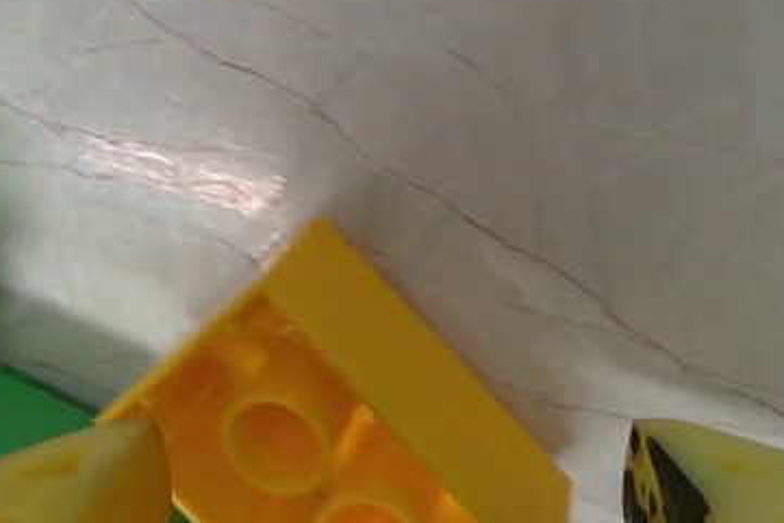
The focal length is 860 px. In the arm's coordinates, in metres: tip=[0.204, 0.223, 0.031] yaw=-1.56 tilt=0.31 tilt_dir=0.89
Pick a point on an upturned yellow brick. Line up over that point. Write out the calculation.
Upturned yellow brick: pixel (350, 478)
Spot straight below the gripper: (403, 442)
Offset right in the image ≈ -0.008 m
Offset up in the image ≈ -0.009 m
Image right, in the arm's axes = (cos(yaw), sin(yaw)) = (cos(-1.56), sin(-1.56)) = (0.011, -1.000)
Image up, in the arm's axes = (-sin(yaw), cos(yaw)) = (1.000, 0.011)
Move = offset right × image right + offset up × image up = -0.008 × (0.011, -1.000) + (-0.009) × (1.000, 0.011) = (-0.009, 0.008) m
New position = tip + move = (0.204, 0.223) + (-0.009, 0.008) = (0.195, 0.231) m
Length of the move = √((-0.009)² + 0.008²) = 0.012 m
Lined up before moving (within 0.02 m)? 0.012 < 0.02, so yes
